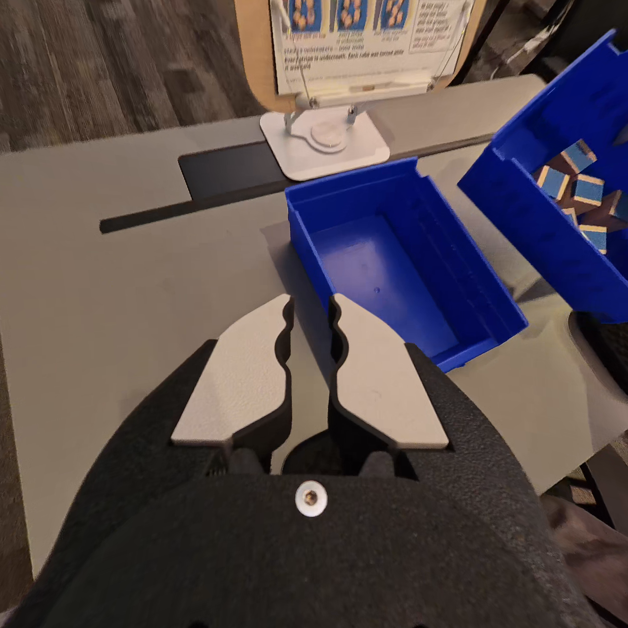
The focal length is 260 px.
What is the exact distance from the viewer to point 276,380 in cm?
7.9

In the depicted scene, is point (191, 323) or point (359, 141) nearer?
point (191, 323)

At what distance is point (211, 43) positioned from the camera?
164.3 centimetres

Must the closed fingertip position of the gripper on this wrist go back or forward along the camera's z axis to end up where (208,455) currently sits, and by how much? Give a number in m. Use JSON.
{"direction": "back", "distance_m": 0.085}

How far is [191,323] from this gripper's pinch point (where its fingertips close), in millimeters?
278

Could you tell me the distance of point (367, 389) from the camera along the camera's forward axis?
7.7cm

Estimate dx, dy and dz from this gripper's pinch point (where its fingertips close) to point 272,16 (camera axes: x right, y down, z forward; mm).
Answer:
(-42, -307, 134)

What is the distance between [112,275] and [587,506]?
0.929 metres

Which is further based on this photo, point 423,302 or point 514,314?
point 423,302

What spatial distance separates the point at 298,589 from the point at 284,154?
1.822 feet

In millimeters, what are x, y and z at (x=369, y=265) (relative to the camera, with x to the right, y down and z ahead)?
(92, -81, 437)

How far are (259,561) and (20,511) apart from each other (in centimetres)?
132.4

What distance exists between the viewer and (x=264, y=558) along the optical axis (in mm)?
42

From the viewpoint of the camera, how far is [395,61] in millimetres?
353

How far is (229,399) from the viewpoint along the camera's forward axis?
0.073m

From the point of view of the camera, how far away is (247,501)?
0.160ft

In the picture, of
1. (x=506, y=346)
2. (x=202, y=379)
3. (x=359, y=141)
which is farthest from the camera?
(x=359, y=141)

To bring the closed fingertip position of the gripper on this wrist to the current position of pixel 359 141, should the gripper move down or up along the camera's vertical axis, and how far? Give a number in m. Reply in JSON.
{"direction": "up", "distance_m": 0.333}

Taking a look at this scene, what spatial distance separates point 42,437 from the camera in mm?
298

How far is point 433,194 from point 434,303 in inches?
6.48

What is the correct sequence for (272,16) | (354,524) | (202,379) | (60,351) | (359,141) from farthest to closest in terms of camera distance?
(359,141) > (60,351) > (272,16) > (202,379) > (354,524)

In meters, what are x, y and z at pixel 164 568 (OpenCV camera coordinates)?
(-0.023, 0.039, 0.041)

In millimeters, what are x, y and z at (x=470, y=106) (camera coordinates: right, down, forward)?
(368, -488, 620)

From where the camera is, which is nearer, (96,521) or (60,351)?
(96,521)

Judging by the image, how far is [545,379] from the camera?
418 millimetres

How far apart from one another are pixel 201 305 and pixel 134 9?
8.146 feet

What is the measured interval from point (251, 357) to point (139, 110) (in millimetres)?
1929
